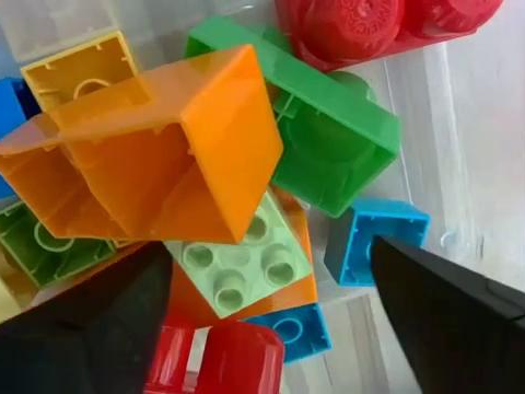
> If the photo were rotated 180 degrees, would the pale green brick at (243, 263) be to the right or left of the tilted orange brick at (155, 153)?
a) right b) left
b) left
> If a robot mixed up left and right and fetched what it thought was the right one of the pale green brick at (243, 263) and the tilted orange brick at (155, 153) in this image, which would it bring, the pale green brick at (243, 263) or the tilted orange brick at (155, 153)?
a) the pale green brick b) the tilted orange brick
b) the tilted orange brick
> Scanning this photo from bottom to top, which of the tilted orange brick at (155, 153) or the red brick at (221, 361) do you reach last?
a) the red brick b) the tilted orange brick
b) the tilted orange brick
